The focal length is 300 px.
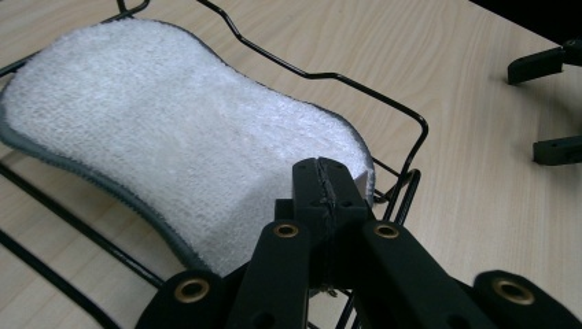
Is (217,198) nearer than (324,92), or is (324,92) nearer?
(217,198)

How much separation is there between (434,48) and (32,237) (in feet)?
1.141

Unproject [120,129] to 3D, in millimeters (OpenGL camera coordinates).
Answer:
(-68, 14, -118)

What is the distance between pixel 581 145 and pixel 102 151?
29.5cm

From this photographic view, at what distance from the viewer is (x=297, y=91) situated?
225 millimetres

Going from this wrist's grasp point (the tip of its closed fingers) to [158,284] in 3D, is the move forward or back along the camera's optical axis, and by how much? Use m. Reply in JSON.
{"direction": "forward", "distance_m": 0.024}

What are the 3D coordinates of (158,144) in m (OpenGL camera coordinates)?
(-0.053, 0.008, -0.118)

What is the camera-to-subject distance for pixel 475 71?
11.55 inches

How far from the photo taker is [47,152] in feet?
0.375

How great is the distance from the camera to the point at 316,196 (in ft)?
0.266

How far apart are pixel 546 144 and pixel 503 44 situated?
17.3 cm

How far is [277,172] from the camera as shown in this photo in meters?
0.119

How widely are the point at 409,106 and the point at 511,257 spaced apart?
12.9cm

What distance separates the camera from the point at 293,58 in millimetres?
245

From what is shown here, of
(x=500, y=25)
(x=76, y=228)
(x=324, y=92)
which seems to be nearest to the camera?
(x=76, y=228)

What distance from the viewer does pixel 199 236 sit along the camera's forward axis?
0.353ft

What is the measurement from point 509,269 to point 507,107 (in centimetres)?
16.2

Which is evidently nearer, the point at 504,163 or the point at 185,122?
the point at 185,122

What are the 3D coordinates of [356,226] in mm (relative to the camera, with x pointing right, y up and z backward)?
(17, -16, -77)

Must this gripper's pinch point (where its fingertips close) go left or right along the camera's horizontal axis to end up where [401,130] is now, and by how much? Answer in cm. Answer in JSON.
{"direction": "right", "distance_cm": 7.5}

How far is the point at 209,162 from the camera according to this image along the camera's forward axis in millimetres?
118

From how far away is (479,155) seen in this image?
231 mm

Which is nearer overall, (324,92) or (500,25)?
(324,92)

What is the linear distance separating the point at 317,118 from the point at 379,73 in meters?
0.147

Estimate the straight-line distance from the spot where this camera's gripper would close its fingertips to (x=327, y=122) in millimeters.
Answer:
39

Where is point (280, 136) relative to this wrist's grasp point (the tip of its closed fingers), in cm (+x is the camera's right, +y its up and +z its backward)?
(-1.4, 2.0, -1.6)

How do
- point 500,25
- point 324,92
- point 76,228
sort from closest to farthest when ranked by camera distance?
point 76,228, point 324,92, point 500,25
